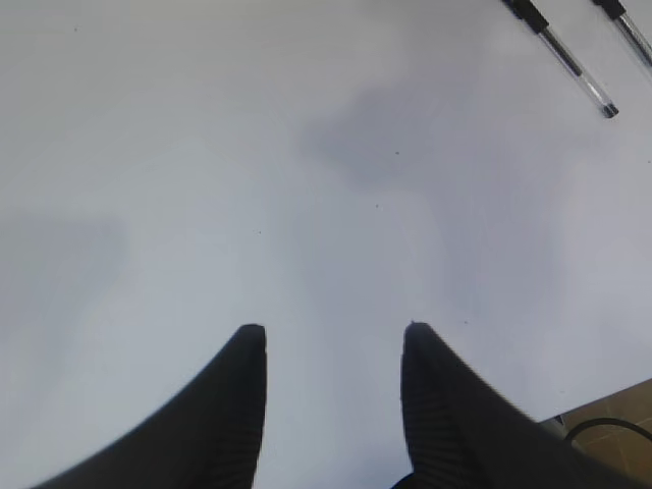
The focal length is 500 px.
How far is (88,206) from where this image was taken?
319 mm

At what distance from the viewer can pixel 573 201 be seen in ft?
1.197

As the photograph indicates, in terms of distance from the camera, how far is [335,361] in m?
0.329

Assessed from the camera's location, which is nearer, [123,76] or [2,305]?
[2,305]

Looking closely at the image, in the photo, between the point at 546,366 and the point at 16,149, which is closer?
the point at 16,149

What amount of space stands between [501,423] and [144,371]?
280mm

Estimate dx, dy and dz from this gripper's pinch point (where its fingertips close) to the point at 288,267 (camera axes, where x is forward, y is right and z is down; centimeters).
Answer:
(21.1, -2.8, -0.6)

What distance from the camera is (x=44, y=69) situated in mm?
324

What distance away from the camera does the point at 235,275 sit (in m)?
0.327

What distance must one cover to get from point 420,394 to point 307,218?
241 millimetres

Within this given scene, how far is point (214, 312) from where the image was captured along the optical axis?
12.68 inches

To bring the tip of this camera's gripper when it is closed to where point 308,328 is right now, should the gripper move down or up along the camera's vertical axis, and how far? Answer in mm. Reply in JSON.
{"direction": "down", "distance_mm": 34}

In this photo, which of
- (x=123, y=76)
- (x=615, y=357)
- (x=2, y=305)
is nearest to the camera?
(x=2, y=305)

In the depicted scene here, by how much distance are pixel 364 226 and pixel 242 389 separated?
0.254 metres

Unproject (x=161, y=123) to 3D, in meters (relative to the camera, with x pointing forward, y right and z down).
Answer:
(0.331, -0.109, -0.069)

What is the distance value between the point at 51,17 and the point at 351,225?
238mm

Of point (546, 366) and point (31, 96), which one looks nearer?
point (31, 96)

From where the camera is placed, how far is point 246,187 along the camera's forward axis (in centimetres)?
33.4

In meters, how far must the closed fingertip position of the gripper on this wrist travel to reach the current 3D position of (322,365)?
0.215

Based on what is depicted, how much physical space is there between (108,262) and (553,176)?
1.019ft

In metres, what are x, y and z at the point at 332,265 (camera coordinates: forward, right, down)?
(0.336, 0.004, 0.025)

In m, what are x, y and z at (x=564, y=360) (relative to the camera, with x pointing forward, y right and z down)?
(0.351, 0.165, 0.091)

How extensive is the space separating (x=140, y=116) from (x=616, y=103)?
0.343 m

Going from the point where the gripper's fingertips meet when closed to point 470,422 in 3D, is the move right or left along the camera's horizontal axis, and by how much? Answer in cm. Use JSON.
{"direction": "right", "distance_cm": 2.0}

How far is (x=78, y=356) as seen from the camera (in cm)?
30.9

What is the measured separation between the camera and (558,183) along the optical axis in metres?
0.365

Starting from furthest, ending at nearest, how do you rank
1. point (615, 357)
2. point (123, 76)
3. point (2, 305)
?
point (615, 357), point (123, 76), point (2, 305)
